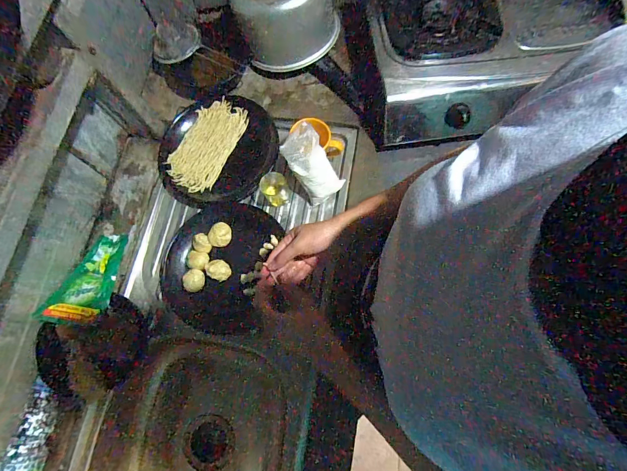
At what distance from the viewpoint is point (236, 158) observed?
717mm

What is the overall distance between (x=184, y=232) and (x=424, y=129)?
20.50 inches

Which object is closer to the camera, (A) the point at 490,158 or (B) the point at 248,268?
(A) the point at 490,158

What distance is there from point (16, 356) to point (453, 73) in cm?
91.3

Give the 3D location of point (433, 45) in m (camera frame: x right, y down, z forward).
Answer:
(0.249, -0.393, 0.678)

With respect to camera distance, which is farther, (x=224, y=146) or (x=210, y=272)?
(x=224, y=146)

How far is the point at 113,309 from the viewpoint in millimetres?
603

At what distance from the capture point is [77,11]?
0.613 metres

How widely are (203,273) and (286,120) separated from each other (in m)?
0.379

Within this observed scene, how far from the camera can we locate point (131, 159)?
72.4 centimetres

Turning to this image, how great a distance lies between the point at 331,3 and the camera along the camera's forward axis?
63.8 centimetres

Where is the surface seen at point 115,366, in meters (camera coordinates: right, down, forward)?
(-0.364, 0.239, 0.599)

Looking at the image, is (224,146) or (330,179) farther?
(224,146)

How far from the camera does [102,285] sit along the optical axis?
1.983ft

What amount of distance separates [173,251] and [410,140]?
52.7 centimetres

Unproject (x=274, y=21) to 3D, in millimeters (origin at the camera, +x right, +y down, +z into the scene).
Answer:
(-79, -436, 667)

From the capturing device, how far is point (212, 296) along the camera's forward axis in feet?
2.044

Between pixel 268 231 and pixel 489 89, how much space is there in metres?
0.490

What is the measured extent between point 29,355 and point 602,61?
828 mm

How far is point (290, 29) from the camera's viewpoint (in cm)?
68.5

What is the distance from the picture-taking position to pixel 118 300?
606mm
